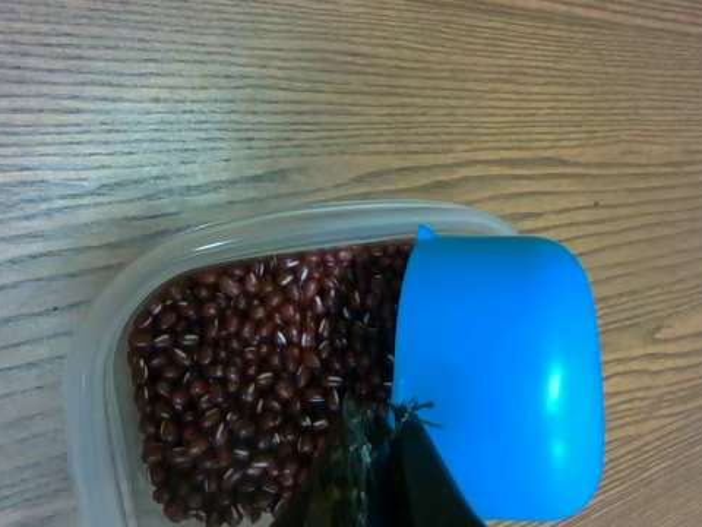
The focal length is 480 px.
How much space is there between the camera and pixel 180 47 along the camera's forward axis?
0.195 metres

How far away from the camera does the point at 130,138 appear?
0.190 m

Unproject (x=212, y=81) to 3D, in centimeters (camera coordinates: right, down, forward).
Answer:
(-5.6, -7.5, 20.0)

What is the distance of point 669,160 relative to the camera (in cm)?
30.4

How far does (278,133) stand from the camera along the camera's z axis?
210mm

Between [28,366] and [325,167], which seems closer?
[28,366]

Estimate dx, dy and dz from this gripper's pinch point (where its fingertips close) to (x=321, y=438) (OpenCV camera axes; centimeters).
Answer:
(-1.8, 2.7, 7.2)

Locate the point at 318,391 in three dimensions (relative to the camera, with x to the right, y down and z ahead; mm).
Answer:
(-11, 45, 169)

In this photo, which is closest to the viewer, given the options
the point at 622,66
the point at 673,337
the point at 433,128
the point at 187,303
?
the point at 187,303

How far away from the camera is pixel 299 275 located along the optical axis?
175mm

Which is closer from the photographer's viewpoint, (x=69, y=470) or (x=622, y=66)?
(x=69, y=470)

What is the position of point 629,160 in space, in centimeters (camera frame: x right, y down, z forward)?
(18.0, -6.6, 29.0)

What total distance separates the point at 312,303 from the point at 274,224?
0.048 metres

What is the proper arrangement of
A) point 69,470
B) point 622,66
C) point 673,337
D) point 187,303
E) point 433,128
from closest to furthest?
point 187,303 → point 69,470 → point 433,128 → point 622,66 → point 673,337

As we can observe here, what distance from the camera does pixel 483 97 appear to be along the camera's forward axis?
0.248 meters

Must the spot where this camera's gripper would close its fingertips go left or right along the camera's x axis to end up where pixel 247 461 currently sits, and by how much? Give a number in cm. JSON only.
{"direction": "left", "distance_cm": 4.2}

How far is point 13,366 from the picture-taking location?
0.180m

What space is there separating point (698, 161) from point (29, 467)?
0.414 m

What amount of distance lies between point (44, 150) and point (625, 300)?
317 mm

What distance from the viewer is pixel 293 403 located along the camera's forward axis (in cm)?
16.7

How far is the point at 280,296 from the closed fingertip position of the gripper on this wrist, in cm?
8.8

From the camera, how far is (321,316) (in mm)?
175

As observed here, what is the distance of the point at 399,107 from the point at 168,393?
0.161 m

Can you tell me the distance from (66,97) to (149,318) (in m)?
0.090

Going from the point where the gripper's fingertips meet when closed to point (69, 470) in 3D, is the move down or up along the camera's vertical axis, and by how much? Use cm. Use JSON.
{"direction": "down", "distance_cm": 4.4}

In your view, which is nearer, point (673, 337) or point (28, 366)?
point (28, 366)

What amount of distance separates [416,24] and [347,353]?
165 mm
